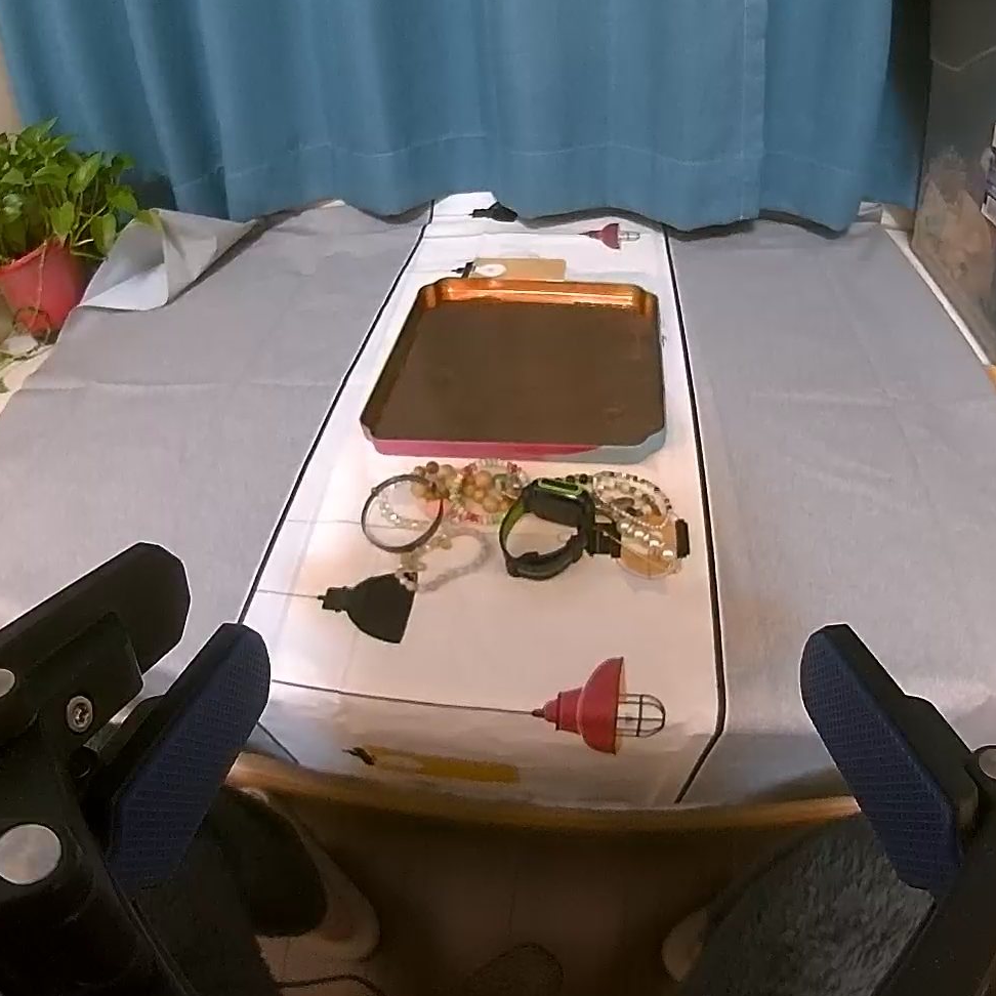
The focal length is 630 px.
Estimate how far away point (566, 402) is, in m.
0.551
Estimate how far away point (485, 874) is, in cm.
69.7
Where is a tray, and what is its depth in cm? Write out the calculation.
Location: (521, 369)
Edges: (385, 364), (663, 371)
Size in the image = √((663 − 385)² + (371 − 364)²) = 278 px
Physical size ≈ 26.3 cm
Depth = focal length × physical size / size in the image = 630 × 26.3 / 278 = 59.6 cm
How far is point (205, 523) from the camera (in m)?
0.467
